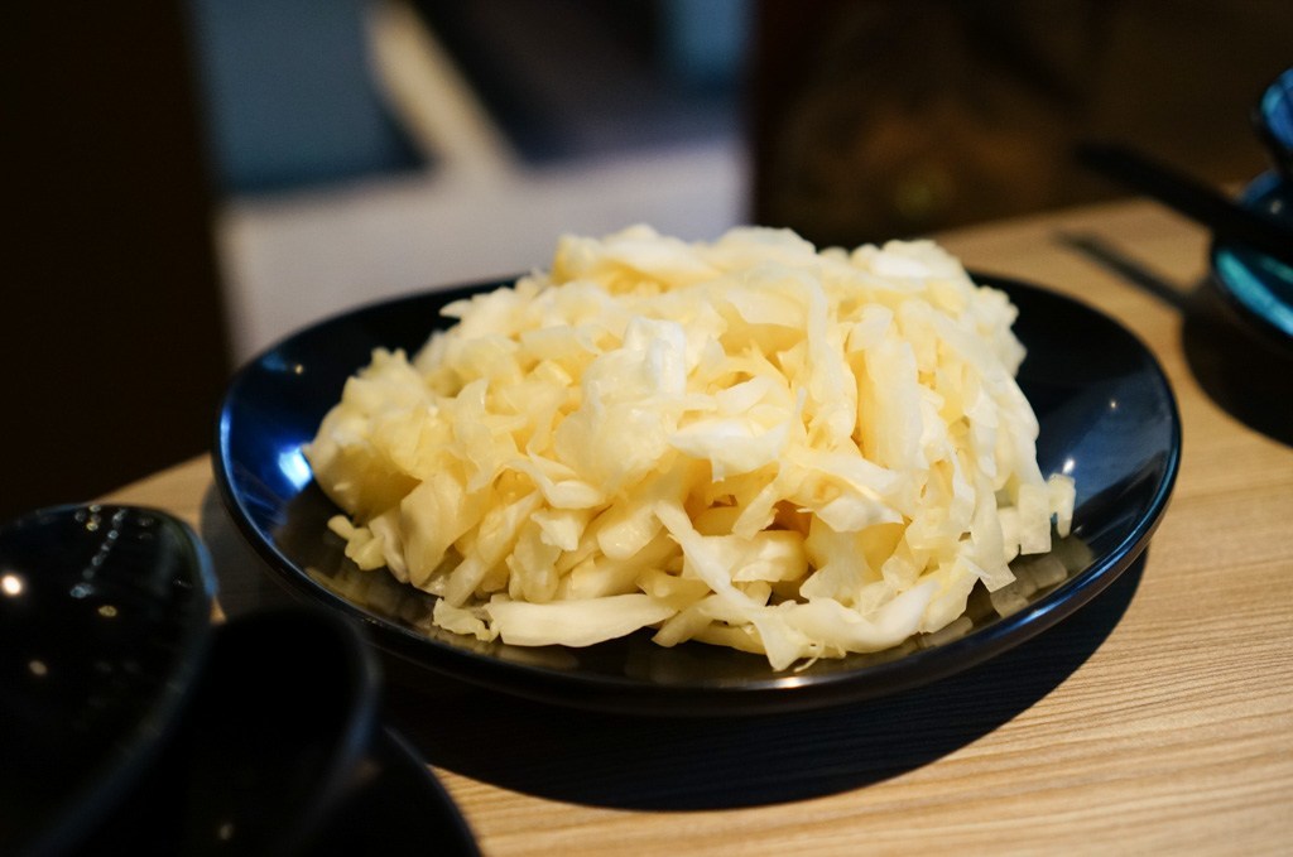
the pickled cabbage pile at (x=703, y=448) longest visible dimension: 6.2 inches.
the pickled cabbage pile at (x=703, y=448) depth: 14.8 inches.
